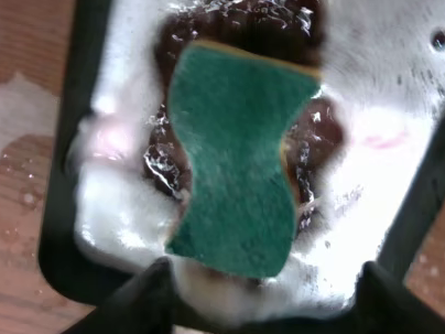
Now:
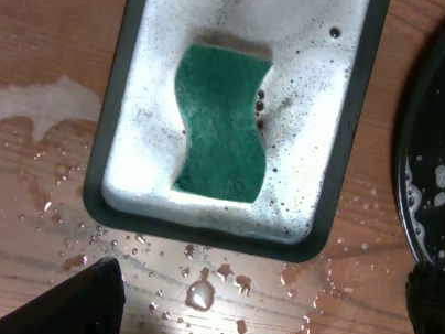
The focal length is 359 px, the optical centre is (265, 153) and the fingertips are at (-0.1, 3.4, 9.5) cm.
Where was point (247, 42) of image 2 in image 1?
[284, 41]
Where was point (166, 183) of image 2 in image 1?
[160, 235]
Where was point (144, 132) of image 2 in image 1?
[128, 166]
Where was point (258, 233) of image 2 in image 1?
[279, 308]
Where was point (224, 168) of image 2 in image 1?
[235, 235]
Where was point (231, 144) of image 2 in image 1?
[247, 203]
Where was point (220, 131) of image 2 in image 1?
[231, 185]
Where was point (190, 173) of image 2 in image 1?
[190, 232]
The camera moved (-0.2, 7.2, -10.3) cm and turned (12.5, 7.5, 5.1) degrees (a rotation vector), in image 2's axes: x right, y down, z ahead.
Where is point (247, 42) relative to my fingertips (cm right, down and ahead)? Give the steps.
Match in image 1: (284, 41)
Lens distortion: small
With the camera's turn undone = (284, 41) rotated by (-12.5, -7.5, -5.1) degrees = (231, 123)
Parallax in y = 123 - 42 = 81 px
Pixels from centre = 123 - 153 = -30 px
Depth = (focal length · move down - pixels from centre · move ahead) / parallax = (359 · 7.2 - (-30) · (-10.3)) / 81 = (2584.8 - 309) / 81 = 2275.8 / 81 = 28.1 cm
Right of the camera = (x - centre x) · depth / focal length = (247 - 265) · 28.1 / 359 = -1.4 cm
Down from the camera = (y - centre y) · depth / focal length = (42 - 153) · 28.1 / 359 = -8.7 cm
From the fingertips = (right, down, depth) - fingertips = (-1.4, -8.7, 28.1) - (-0.1, 3.4, 9.5) = (-1.3, -12.1, 18.6) cm
Would the fingertips close on that exact spot? no
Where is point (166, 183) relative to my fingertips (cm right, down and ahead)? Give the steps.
Match in image 1: (160, 235)
Lens distortion: small
With the camera's turn undone = (160, 235) rotated by (-12.5, -7.5, -5.1) degrees = (108, 343)
Parallax in y = 343 - 183 = 160 px
Pixels from centre = 343 - 153 = 190 px
Depth = (focal length · move down - pixels from centre · move ahead) / parallax = (359 · 7.2 - 190 · (-10.3)) / 160 = (2584.8 - (-1957)) / 160 = 4541.8 / 160 = 28.4 cm
Right of the camera = (x - centre x) · depth / focal length = (166 - 265) · 28.4 / 359 = -7.8 cm
Down from the camera = (y - centre y) · depth / focal length = (183 - 153) · 28.4 / 359 = 2.4 cm
From the fingertips = (right, down, depth) - fingertips = (-7.8, 2.4, 28.4) - (-0.1, 3.4, 9.5) = (-7.7, -1.0, 18.9) cm
Would the fingertips close on that exact spot? no
